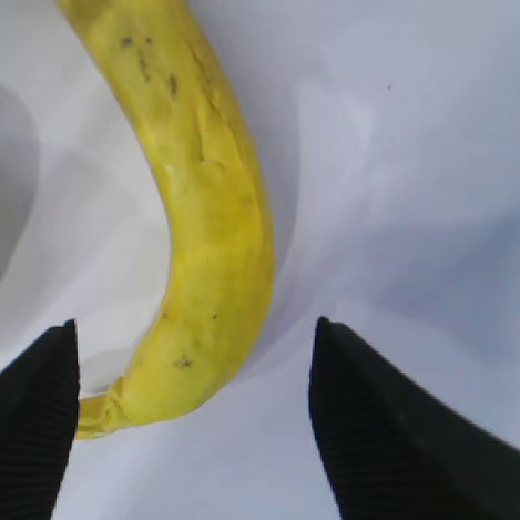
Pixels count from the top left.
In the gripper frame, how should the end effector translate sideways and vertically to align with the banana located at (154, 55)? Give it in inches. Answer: 0.4 in left, 2.3 in up
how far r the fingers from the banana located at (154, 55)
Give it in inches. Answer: 3.3 in
